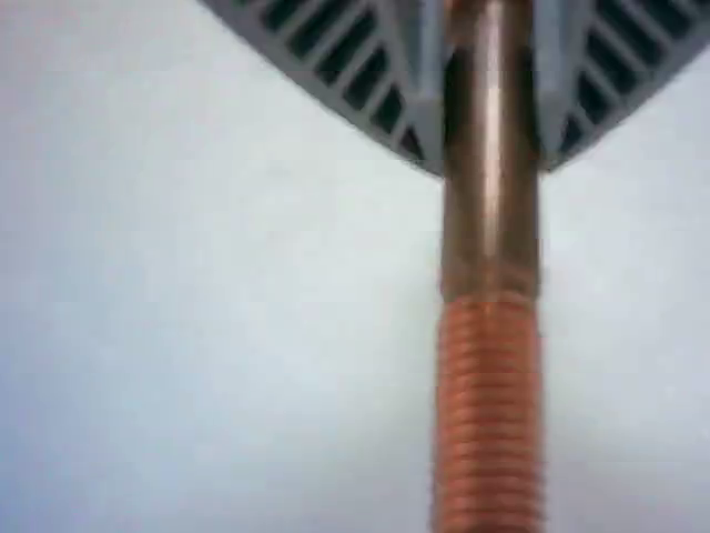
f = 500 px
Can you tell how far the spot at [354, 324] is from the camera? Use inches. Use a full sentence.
Measured from the camera, the spot at [354, 324] is 7.1 inches away.
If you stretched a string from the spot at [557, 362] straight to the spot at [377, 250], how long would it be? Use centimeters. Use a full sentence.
A straight line from the spot at [557, 362] to the spot at [377, 250] would be 7.8 centimeters long.
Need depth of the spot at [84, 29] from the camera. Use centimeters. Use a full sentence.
The spot at [84, 29] has a depth from the camera of 14.2 centimeters.
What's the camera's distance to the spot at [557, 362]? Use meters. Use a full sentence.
The distance between the lens and the spot at [557, 362] is 0.181 meters.
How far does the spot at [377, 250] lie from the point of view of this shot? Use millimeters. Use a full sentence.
The spot at [377, 250] is at a depth of 167 millimeters.
